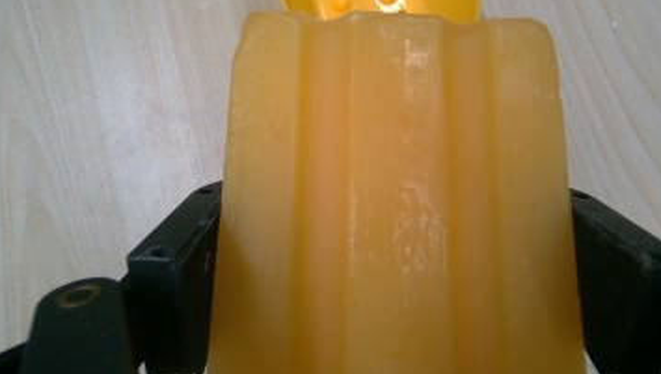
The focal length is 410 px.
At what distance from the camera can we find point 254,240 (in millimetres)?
77

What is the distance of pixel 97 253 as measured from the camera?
0.19m

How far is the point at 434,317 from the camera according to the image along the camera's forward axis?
72mm

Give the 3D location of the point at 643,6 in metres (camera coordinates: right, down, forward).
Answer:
(0.167, -0.096, 0.205)

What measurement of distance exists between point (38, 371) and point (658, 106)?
0.841ft

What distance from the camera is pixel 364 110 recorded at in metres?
0.08

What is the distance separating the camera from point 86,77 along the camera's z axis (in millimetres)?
201

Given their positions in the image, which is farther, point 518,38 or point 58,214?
point 58,214

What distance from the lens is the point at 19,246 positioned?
0.619 ft

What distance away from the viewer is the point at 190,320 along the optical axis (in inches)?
2.74

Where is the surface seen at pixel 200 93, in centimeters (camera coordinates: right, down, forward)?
(-6.4, -4.6, 19.9)

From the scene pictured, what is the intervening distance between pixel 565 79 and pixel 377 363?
0.19 metres

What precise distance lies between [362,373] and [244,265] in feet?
0.09

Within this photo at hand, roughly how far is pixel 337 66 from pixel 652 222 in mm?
192

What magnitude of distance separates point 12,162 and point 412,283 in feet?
0.68

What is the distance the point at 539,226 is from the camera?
75 millimetres

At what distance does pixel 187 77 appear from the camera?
20.1 cm

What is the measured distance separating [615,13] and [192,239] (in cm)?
24.2

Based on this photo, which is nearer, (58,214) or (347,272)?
(347,272)

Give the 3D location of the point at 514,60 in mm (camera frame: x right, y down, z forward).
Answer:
(38, -26, 80)
